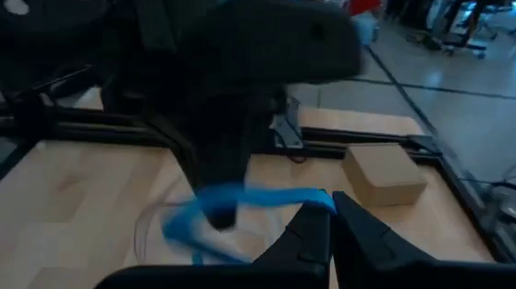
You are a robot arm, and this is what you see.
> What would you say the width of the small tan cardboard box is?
~124 mm.
